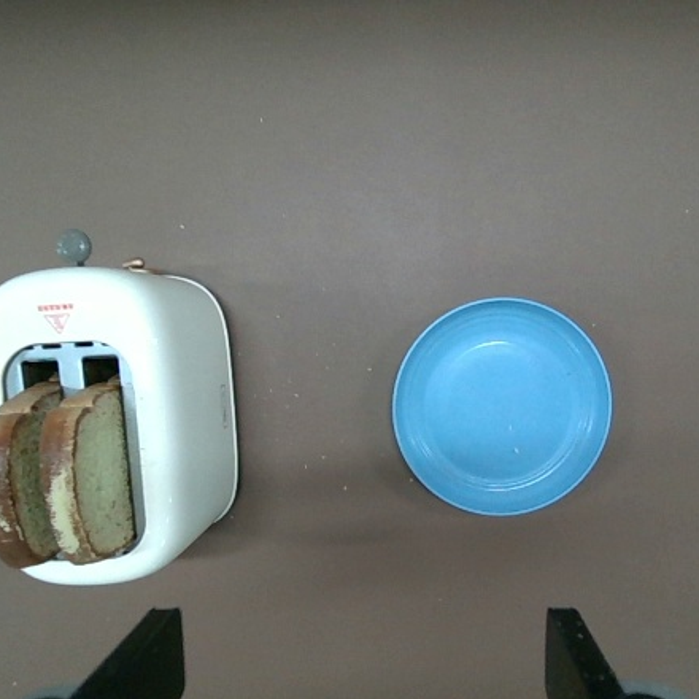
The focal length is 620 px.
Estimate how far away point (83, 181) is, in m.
0.56
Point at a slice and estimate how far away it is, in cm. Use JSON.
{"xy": [7, 444], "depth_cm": 35.7}
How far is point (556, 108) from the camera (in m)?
0.55
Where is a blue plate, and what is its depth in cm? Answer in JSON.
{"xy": [501, 393], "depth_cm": 57.3}
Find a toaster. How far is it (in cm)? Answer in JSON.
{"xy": [84, 326], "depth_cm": 41.2}
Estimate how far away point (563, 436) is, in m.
0.57
